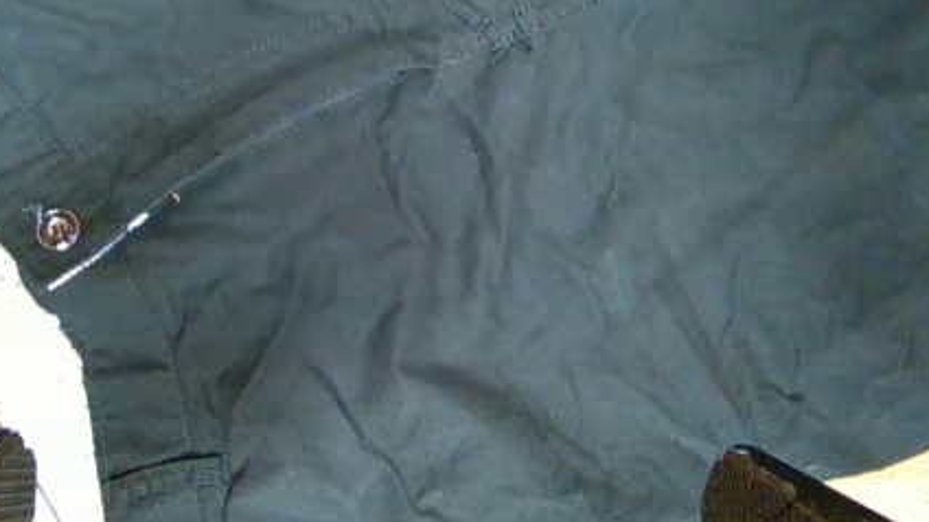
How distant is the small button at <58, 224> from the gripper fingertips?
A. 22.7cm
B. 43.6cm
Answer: A.
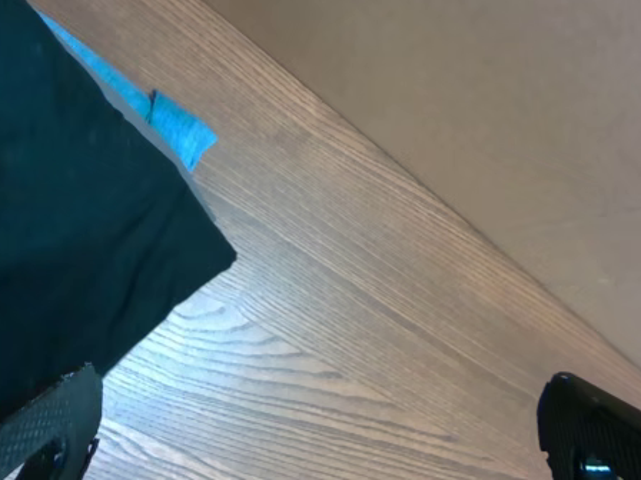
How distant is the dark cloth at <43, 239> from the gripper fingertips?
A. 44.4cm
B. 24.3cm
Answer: B.
